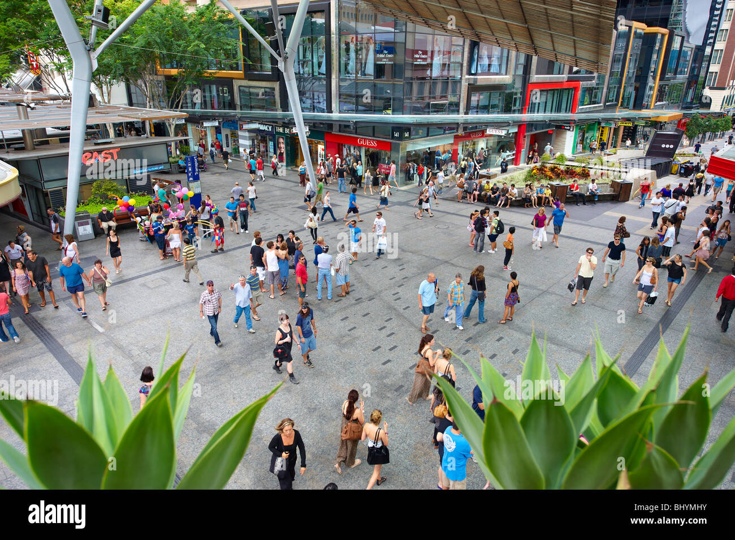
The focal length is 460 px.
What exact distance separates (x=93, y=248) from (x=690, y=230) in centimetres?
2446

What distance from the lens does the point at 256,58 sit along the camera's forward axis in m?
34.8

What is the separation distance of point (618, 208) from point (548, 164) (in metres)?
7.04

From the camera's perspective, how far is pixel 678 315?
12.0 metres

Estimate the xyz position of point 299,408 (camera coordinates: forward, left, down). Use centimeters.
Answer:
(842, 125, 256)

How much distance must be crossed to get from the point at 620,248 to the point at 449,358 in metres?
7.74

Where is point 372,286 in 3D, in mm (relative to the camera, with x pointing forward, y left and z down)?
(13609, -144, 498)

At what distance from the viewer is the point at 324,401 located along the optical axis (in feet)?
28.4

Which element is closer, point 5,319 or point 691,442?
point 691,442

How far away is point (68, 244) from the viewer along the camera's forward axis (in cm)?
1266

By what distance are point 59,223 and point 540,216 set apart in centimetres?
1777

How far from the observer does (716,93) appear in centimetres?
7569

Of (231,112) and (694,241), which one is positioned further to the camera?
(231,112)

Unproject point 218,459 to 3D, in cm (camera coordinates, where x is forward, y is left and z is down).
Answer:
(200, 65, 83)

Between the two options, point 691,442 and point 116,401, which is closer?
point 691,442

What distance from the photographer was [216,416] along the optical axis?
26.8 ft

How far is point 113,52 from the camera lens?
2984 centimetres

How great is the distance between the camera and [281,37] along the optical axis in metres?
21.7

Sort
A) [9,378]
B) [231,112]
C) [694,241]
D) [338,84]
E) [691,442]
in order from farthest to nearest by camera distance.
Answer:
[231,112], [338,84], [694,241], [9,378], [691,442]

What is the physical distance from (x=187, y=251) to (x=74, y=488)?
39.1 ft

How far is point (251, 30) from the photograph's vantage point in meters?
21.0

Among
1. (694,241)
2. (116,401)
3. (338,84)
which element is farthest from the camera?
(338,84)

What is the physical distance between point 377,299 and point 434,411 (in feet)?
19.7
